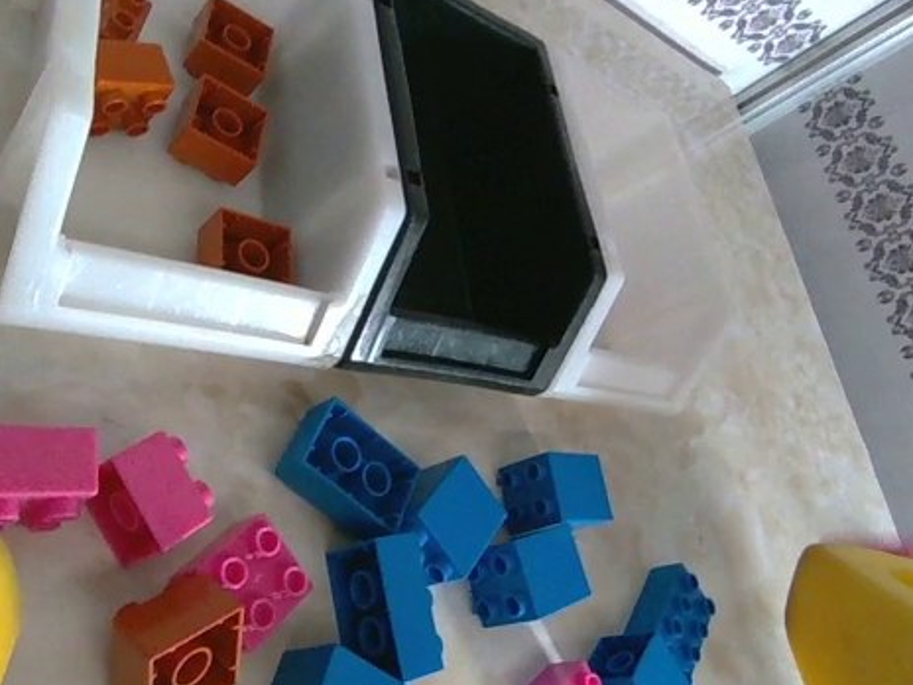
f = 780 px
Approaching the blocky pink plastic lego at (12, 473) to sweep it over to the blue lego at (341, 467): come at it from the left or right, in camera terms?
left
A pointer held at the blue lego at (341, 467) should indicate the blue brick at (551, 487). Which way in the image does it aim horizontally, right or left?
right
If the blue brick at (551, 487) and the blocky pink plastic lego at (12, 473) were packed into a tray keeping their left-to-right order from the photo, which end would the blue brick at (551, 487) go in, right or left?
right
